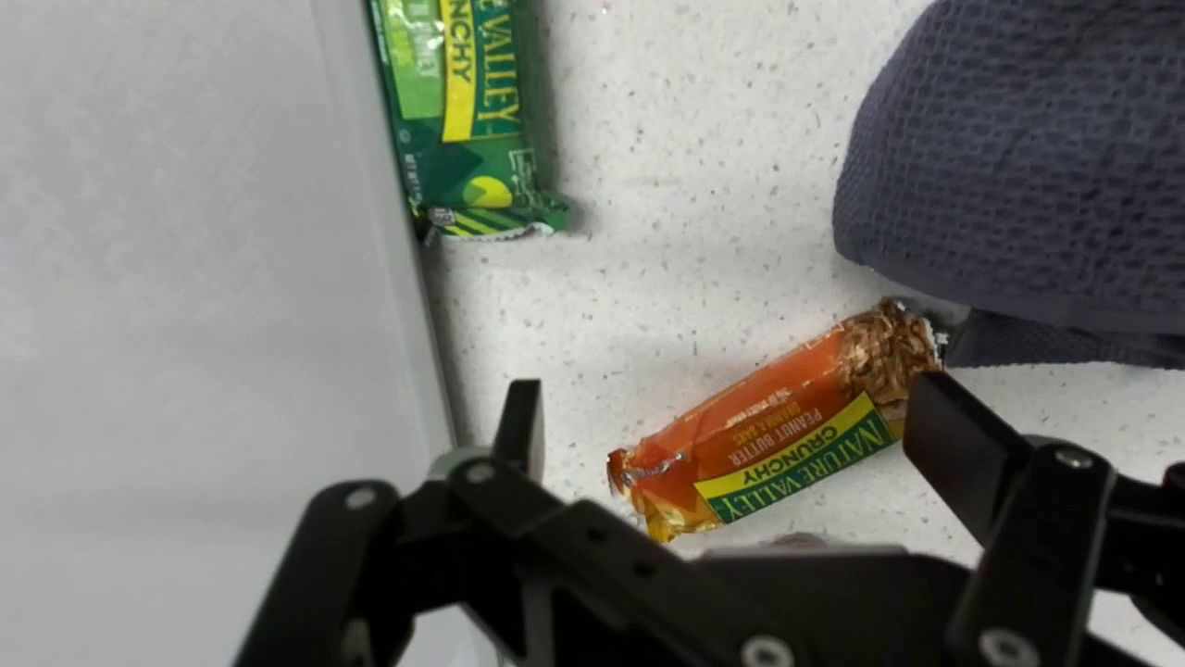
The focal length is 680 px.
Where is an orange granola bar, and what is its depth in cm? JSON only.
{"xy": [769, 421], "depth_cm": 23.0}
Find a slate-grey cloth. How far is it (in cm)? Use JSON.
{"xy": [1018, 176], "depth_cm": 17.0}
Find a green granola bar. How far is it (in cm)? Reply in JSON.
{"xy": [473, 119], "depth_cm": 18.7}
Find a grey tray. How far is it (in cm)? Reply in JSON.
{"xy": [203, 279], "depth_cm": 23.0}
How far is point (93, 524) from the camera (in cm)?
27.4
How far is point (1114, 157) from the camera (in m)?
0.16
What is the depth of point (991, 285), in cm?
17.7
